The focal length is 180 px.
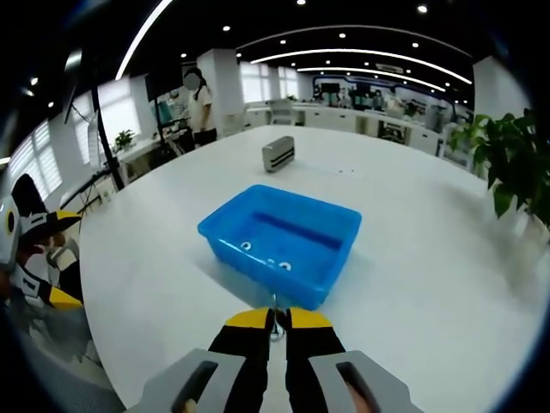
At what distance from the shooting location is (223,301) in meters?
0.184

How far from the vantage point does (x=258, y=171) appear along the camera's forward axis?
0.452 m

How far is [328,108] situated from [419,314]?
9.134ft

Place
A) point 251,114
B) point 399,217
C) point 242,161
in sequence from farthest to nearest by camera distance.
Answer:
point 251,114 > point 242,161 > point 399,217

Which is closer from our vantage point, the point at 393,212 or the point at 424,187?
the point at 393,212

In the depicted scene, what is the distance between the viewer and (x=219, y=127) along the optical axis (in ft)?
11.943

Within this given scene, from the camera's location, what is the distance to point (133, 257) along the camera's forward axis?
23.8cm

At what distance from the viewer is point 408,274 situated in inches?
7.25

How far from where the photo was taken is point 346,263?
8.38 inches

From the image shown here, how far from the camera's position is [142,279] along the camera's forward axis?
20.4cm

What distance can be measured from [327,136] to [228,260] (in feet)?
2.414

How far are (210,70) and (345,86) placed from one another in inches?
155.46

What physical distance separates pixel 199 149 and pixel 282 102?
241.8 centimetres

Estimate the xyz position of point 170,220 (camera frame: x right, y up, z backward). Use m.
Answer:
(-0.208, -0.001, -0.314)

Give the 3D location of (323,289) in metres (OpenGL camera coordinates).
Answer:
(0.037, -0.055, -0.134)

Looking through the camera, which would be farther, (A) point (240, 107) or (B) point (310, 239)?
(A) point (240, 107)

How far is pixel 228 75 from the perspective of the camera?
3.121m

